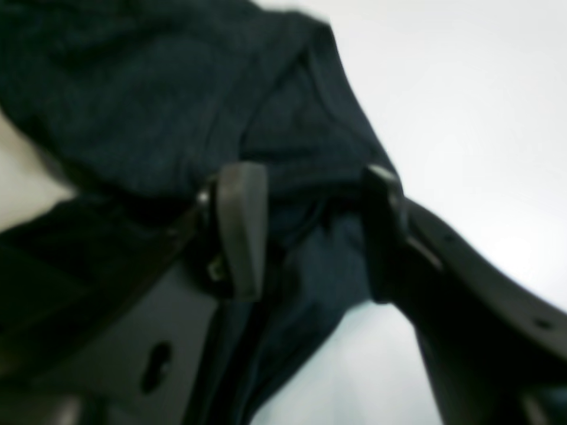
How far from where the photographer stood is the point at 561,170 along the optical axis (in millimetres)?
212

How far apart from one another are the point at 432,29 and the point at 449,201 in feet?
0.424

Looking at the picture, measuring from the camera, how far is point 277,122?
0.628ft

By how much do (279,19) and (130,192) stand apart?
5.46 inches

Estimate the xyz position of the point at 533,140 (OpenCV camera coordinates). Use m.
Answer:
(0.179, -0.051, 0.216)

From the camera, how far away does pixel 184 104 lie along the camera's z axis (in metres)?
0.191

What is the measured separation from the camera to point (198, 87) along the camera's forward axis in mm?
193

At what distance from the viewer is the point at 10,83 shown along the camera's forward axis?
18.9 cm

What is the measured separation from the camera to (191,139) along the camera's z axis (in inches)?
7.33

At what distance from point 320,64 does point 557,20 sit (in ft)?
0.673

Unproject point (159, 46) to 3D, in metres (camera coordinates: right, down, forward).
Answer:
(-0.071, -0.097, 0.195)

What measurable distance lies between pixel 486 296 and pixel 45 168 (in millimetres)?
227

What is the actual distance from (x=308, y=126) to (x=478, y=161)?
0.122m

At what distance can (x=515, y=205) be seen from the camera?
207 mm

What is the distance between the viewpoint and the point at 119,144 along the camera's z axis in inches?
7.19

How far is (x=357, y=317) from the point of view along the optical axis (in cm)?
19.2

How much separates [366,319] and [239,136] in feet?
0.432

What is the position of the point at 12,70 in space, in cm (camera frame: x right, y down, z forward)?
(-14.9, -7.9, 19.1)
